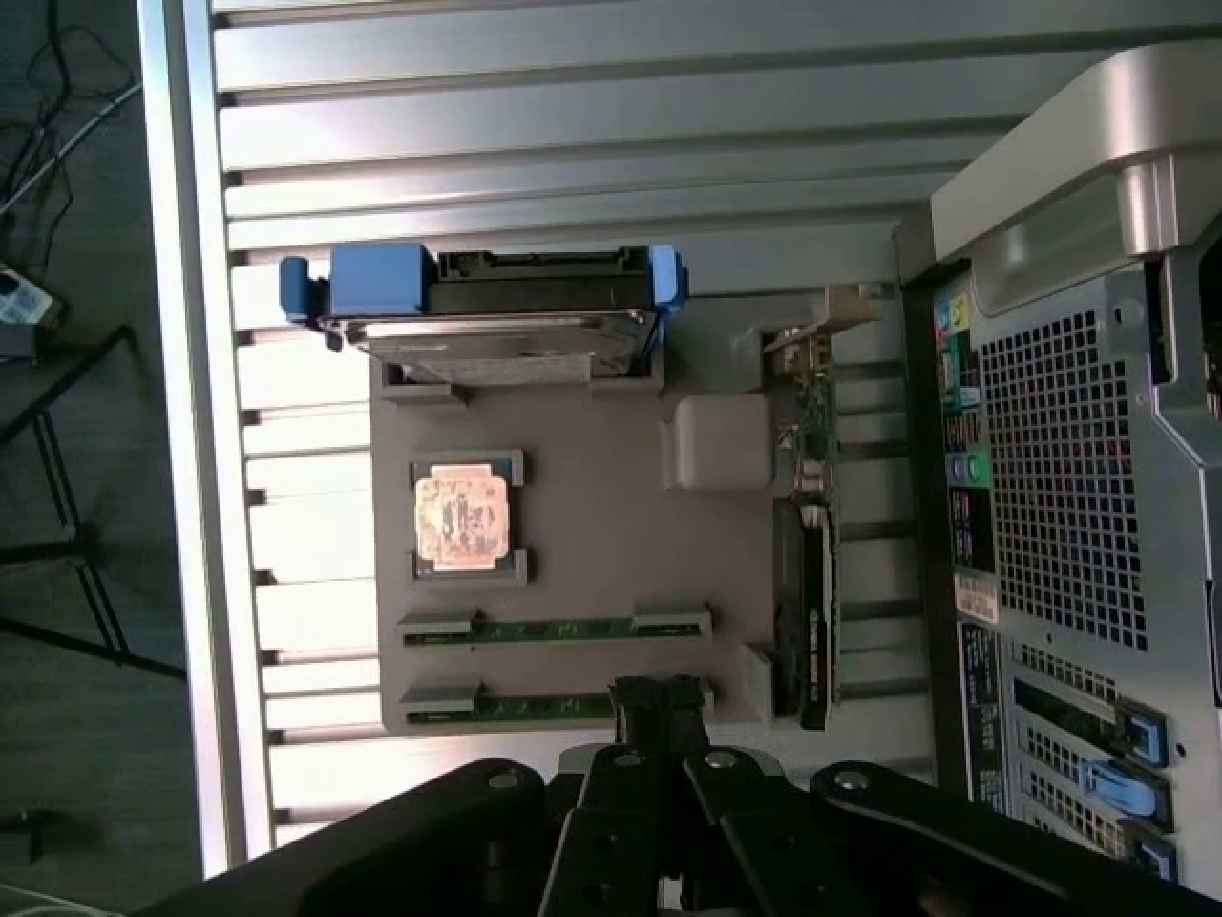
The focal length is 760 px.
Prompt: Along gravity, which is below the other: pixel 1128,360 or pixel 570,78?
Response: Of pixel 1128,360 and pixel 570,78, pixel 570,78 is lower.

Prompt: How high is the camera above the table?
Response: The camera is 370 millimeters above the table.

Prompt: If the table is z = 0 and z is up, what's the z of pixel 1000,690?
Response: Relative to the table, the height of pixel 1000,690 is 17 millimeters.

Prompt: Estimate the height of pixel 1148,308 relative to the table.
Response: Pixel 1148,308 is 151 millimeters above the table.

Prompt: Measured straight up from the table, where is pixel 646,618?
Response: Pixel 646,618 is 27 millimeters above the table.

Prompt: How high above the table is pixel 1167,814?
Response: Pixel 1167,814 is 145 millimeters above the table.

